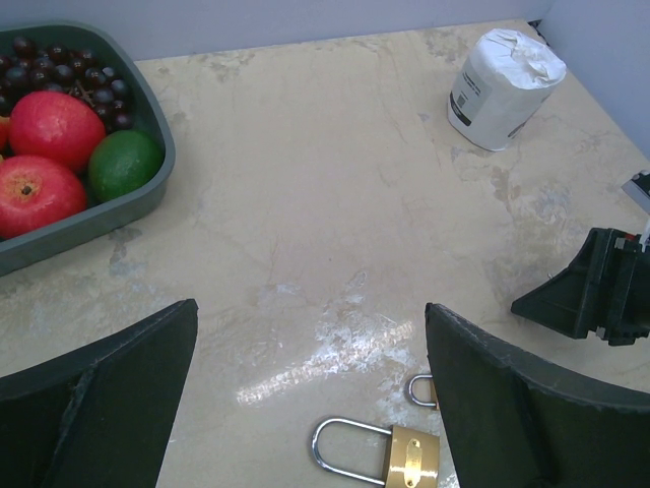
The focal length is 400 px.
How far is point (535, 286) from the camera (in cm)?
46.9
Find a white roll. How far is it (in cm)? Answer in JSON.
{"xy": [511, 71], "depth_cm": 46.7}
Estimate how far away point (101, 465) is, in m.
0.086
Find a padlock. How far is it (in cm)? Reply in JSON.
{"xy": [411, 460], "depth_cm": 34.0}
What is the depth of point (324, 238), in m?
0.442
